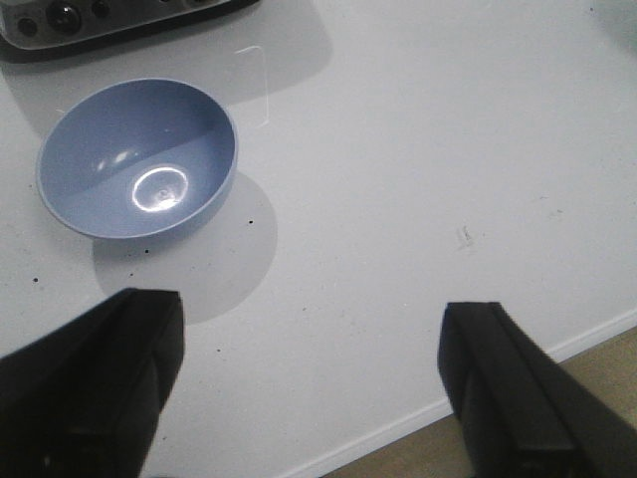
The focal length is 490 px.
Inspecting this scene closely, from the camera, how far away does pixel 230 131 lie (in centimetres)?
34.8

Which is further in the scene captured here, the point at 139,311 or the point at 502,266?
the point at 502,266

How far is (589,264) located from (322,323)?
197 millimetres

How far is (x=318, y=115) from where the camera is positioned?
424 millimetres

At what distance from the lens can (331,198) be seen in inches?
15.06

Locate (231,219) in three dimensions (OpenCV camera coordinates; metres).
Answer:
(-0.068, 0.002, 0.375)

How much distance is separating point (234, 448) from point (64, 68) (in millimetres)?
366

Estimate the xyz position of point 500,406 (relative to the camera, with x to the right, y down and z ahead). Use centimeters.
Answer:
(2.8, 3.0, 7.7)

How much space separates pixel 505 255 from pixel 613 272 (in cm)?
7.5

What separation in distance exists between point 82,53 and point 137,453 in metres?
0.451

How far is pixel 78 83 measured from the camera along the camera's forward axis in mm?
444

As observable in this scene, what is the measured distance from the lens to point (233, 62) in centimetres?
45.5

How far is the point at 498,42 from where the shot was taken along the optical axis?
0.462 metres

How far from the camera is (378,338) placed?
33.0cm

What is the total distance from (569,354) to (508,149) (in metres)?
0.164

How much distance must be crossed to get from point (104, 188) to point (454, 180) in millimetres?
272

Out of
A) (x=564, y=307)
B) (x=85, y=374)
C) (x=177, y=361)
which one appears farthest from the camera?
(x=564, y=307)

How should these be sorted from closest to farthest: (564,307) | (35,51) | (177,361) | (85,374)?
(85,374), (177,361), (564,307), (35,51)

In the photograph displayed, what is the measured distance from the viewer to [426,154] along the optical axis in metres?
0.399

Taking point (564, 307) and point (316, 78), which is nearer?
point (564, 307)

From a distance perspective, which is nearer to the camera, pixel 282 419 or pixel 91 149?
pixel 282 419

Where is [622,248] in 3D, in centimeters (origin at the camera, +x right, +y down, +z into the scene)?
(22.1, 2.3, 35.9)

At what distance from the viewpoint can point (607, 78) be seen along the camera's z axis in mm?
438
